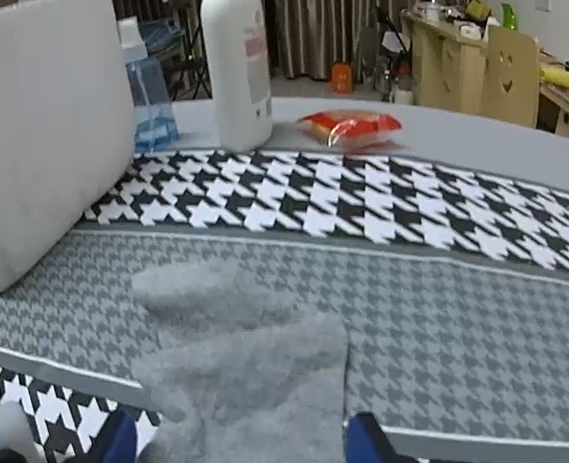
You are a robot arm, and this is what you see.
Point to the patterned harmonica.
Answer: The camera can't see the patterned harmonica from here.
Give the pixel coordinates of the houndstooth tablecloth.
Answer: <469, 327>
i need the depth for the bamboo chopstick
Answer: I can't see the bamboo chopstick here.
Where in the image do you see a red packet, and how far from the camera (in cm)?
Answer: <348, 127>, 32.1 centimeters
